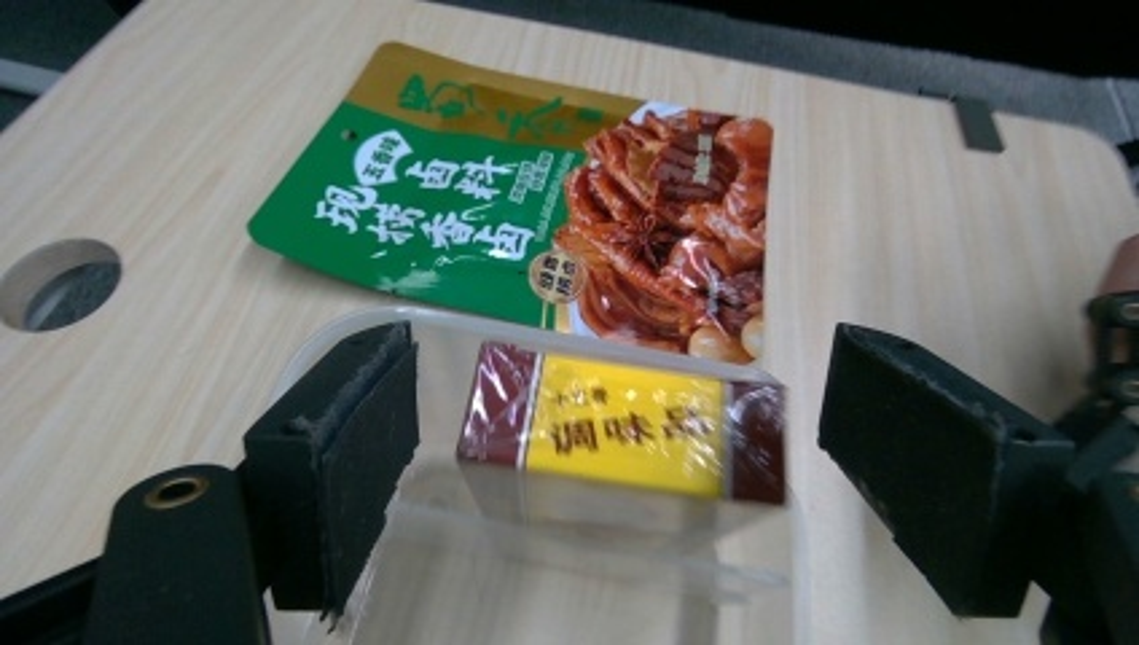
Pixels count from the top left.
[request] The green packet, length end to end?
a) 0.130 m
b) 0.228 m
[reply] b) 0.228 m
